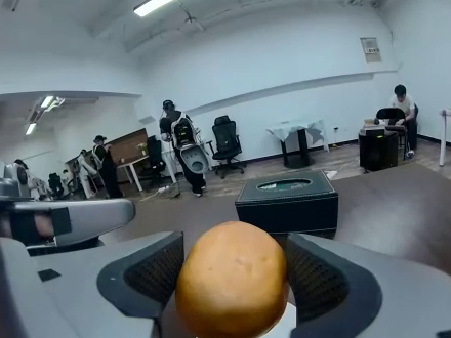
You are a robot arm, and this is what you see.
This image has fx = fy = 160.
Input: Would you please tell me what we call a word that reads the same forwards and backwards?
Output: It is called a palindrome.
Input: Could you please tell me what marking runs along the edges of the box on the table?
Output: Thin, light-coloured lines that look like stitching run along its edges.
Input: Distance of the box located at 285,201 from the lens in metres?
Output: About 0.295 m.
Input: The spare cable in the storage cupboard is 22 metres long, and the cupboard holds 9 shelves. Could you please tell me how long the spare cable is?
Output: The spare cable is 22 metres long.
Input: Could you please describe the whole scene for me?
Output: A round, orange-brown object sits between the dark pads of a gripper in the foreground, with a dark box on the brown surface just behind it. Beyond that is a large room with white walls, office chairs and tables. Several people are standing in the room, and one person is over on the right side.
Input: I'm curious how wide the box located at 285,201 is. I need it in metres.
Output: About 0.148 m.
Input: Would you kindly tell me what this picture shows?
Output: It shows a gripper around a round, orange-brown object at a brown surface, in a white-walled room with people and office chairs in the background.
